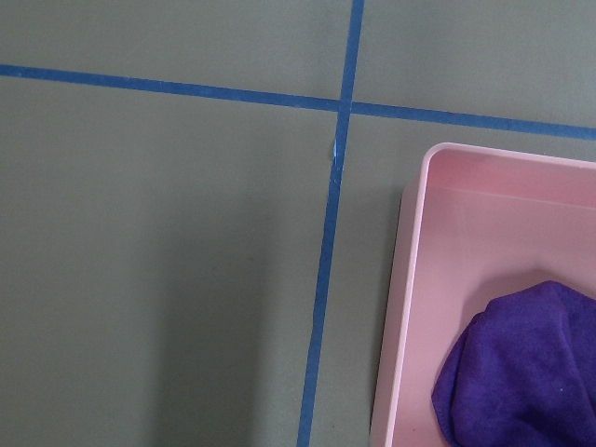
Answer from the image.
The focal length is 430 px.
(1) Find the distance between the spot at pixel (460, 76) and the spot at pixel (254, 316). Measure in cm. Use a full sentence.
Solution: The estimated distance from the spot at pixel (254, 316) to the spot at pixel (460, 76) is 26.7 centimeters.
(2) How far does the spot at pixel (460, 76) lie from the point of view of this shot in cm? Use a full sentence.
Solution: From the viewpoint of this photo, the spot at pixel (460, 76) is 36.5 centimeters away.
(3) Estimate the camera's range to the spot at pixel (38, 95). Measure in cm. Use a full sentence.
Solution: In this image, the depth of the spot at pixel (38, 95) is roughly 37.9 centimeters.
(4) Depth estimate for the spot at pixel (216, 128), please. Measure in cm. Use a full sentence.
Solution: The spot at pixel (216, 128) appears at a camera distance of 37.1 centimeters.
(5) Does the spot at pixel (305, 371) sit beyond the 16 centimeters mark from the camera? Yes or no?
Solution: yes
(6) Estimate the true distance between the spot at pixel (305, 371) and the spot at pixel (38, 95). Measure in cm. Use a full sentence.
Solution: Measured in 3D, the distance from the spot at pixel (305, 371) to the spot at pixel (38, 95) is 33.4 centimeters.
